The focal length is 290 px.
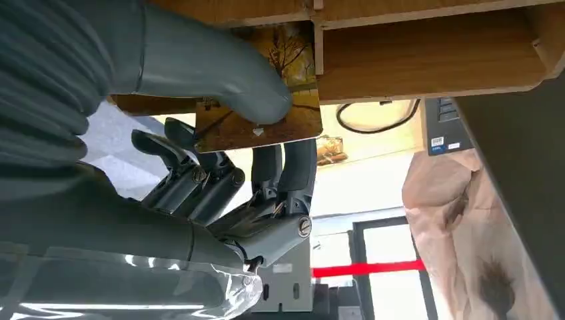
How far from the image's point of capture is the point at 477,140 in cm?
15.0

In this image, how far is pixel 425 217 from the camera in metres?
0.653

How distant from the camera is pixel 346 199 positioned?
8.858 feet

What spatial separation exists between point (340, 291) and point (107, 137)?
1579 millimetres

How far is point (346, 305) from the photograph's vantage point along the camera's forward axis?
94.3 centimetres

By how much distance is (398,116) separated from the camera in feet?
1.239

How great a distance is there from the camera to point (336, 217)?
3.215 metres

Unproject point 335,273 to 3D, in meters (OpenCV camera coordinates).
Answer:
(0.197, 0.418, 1.081)

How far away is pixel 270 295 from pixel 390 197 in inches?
79.45

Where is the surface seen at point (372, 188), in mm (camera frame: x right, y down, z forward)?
(763, 226, 2450)

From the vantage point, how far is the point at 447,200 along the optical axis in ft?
2.086

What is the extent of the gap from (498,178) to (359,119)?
25.9 cm

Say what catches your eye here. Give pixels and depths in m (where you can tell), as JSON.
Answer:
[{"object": "card", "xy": [300, 100], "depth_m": 0.123}, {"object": "wooden slotted rack", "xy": [426, 59]}]

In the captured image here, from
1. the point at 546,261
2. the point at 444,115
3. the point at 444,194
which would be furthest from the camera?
the point at 444,194

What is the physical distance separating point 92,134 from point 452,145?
1882 mm

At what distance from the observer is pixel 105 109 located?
1503 mm

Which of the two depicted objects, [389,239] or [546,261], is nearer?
[546,261]
